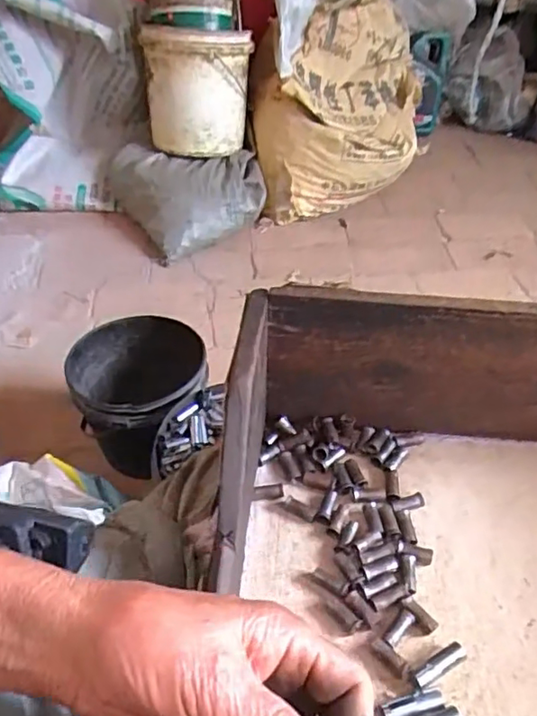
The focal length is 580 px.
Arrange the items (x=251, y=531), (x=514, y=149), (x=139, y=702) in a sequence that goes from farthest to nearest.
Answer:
1. (x=514, y=149)
2. (x=251, y=531)
3. (x=139, y=702)

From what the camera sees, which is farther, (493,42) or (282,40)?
(493,42)

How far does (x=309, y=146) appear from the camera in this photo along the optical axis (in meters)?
1.50

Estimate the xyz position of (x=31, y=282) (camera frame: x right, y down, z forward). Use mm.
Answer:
(-546, -171, 1357)

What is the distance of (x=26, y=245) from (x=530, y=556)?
1305 millimetres

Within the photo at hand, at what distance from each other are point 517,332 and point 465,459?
12.1 centimetres

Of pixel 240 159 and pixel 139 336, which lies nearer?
pixel 139 336

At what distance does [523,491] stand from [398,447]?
0.10 meters

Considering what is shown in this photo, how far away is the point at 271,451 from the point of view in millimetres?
464

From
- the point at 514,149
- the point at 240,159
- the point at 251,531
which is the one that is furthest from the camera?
the point at 514,149

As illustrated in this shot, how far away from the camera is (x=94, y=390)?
954 millimetres

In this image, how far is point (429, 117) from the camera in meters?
2.07

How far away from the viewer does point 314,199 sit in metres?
1.56

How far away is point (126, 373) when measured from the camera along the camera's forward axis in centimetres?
96.2

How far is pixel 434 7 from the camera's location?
215.0 cm

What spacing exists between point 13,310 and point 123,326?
1.417ft

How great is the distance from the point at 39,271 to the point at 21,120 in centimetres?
40.5

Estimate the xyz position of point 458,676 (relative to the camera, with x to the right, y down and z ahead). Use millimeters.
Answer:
(115, 194, 336)

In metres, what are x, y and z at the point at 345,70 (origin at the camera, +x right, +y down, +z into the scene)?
(0.217, -0.800, 1.674)

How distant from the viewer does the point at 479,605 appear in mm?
371

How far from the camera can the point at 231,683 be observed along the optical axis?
20.4 cm

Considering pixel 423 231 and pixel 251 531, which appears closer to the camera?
pixel 251 531

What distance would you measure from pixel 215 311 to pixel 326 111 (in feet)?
2.12
